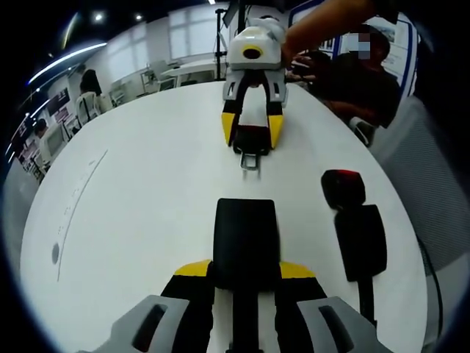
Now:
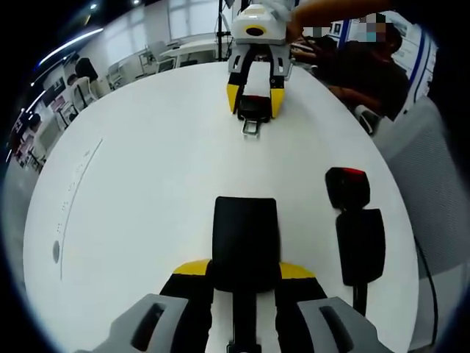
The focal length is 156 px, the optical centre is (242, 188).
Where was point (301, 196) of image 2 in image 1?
[298, 199]
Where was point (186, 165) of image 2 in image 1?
[189, 174]
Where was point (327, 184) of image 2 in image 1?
[323, 187]
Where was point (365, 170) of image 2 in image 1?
[359, 171]
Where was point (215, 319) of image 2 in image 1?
[216, 321]
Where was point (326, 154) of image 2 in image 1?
[321, 161]
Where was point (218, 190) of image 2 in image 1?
[218, 194]
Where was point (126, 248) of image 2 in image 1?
[127, 250]
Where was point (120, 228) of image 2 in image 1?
[122, 231]
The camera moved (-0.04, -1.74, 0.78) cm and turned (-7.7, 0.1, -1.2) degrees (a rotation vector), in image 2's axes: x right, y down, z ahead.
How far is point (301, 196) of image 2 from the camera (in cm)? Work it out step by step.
Same point in image 1: (298, 199)
Lens distortion: small
Corrected for the turn = (298, 199) rotated by (7.7, -0.1, 1.2) degrees = (298, 179)
Shift in y = 179 − 196 = -17 px
Pixels from centre = 179 − 188 = -9 px
Depth = (focal length × move down − pixels from centre × move ahead) ÷ shift = (156 × (-1.74) − (-9) × 0.78) ÷ (-17) = (-271.44 − (-7.02)) ÷ (-17) = -264.42 ÷ (-17) = 15.6 cm
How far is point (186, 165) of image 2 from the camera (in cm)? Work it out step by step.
Same point in image 1: (189, 174)
Lens distortion: small
Corrected for the turn = (189, 174) rotated by (7.7, -0.1, 1.2) degrees = (188, 151)
Shift in y = 151 − 165 = -14 px
Pixels from centre = 151 − 188 = -37 px
Depth = (focal length × move down − pixels from centre × move ahead) ÷ shift = (156 × (-1.74) − (-37) × 0.78) ÷ (-14) = (-271.44 − (-28.86)) ÷ (-14) = -242.58 ÷ (-14) = 17.3 cm
